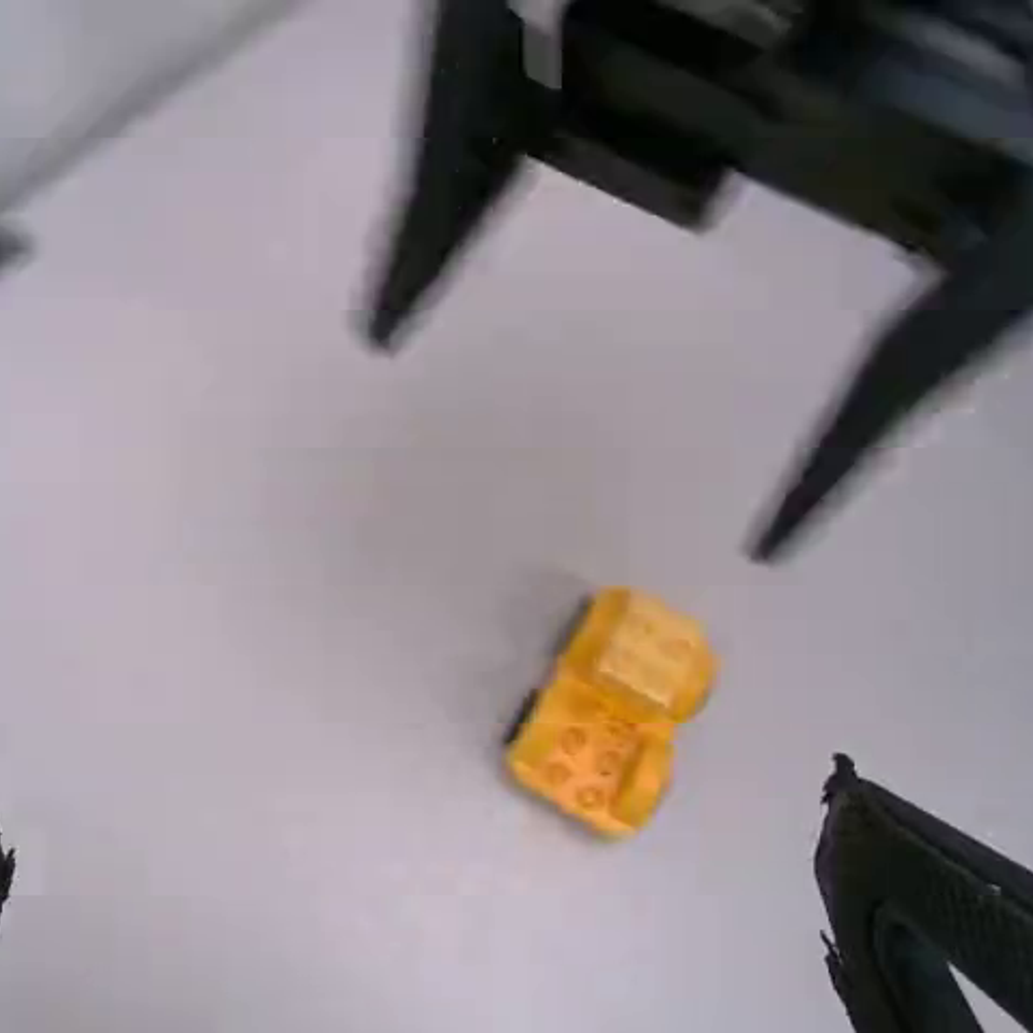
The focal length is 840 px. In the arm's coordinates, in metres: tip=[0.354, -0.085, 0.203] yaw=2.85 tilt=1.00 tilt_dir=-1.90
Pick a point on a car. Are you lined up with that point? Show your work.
Car: at (612, 711)
Going straight down, the gripper lands at: (372, 964)
Gap right in the image ≈ 0.093 m
Gap up in the image ≈ 0.090 m
Image right, in the arm's axes = (cos(yaw), sin(yaw)) = (cos(2.85), sin(2.85)) = (-0.958, 0.287)
Image up, in the arm's axes = (-sin(yaw), cos(yaw)) = (-0.287, -0.958)
Move = gap right * image right + gap up * image up = 0.093 * (-0.958, 0.287) + 0.090 * (-0.287, -0.958) = (-0.115, -0.060) m
New position = tip + move = (0.354, -0.085) + (-0.115, -0.060) = (0.239, -0.145) m
Distance to move = sqrt((-0.115)^2 + (-0.060)^2) = 0.130 m
Lined up (within 0.02 m)? 0.130 >= 0.02, so no
